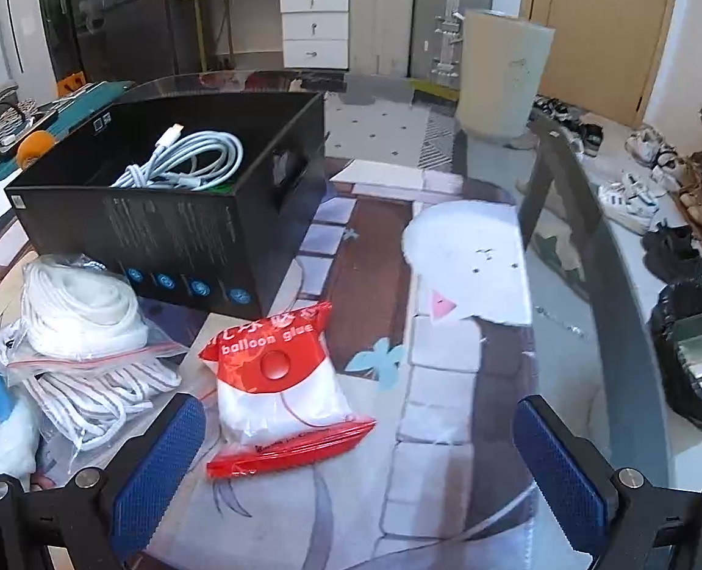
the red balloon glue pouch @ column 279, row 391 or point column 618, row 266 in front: The red balloon glue pouch @ column 279, row 391
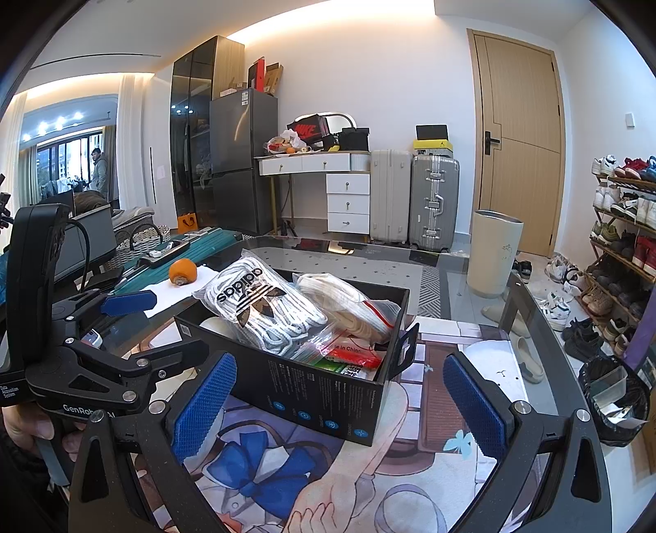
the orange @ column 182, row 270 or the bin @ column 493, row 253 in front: The bin
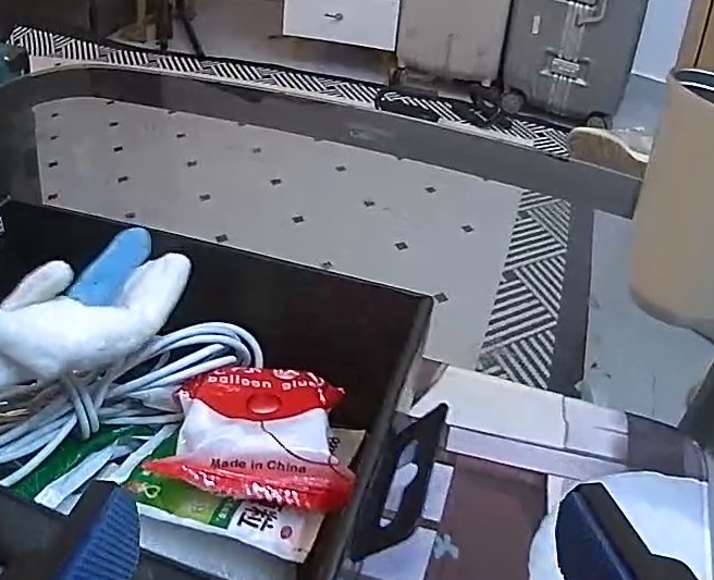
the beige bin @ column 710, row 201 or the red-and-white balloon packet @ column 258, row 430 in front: The red-and-white balloon packet
